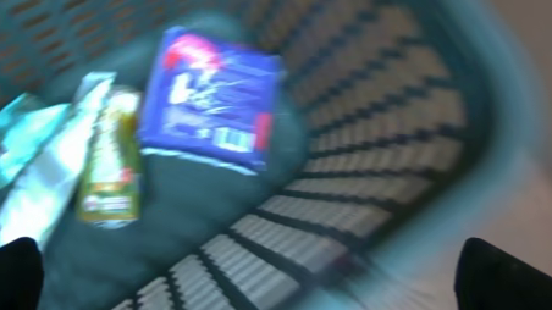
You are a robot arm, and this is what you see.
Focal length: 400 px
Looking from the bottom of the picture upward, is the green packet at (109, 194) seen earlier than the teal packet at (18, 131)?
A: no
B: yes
B
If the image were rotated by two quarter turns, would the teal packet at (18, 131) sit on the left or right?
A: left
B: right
B
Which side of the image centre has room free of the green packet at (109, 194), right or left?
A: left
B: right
B
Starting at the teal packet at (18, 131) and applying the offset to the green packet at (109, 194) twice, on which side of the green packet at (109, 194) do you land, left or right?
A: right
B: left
A
